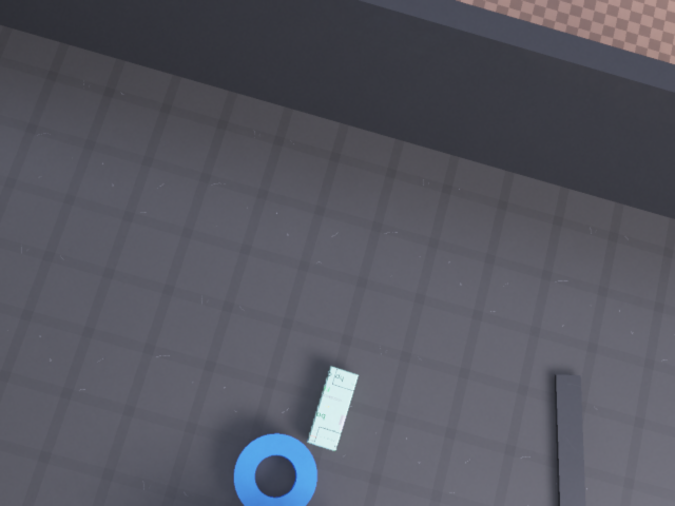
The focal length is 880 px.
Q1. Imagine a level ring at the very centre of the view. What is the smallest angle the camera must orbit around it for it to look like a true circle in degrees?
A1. about 15 deg

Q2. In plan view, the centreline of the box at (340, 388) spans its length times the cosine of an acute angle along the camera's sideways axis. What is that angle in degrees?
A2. about 73 deg

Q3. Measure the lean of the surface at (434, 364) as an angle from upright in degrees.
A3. about 90 deg

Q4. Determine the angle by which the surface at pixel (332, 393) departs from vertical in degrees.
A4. about 90 deg

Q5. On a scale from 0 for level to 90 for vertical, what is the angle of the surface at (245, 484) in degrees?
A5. about 0 deg

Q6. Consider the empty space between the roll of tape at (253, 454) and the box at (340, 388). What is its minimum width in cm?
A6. about 0.4 centimeters

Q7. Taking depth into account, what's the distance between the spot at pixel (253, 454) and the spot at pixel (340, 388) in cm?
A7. about 8.4 centimeters

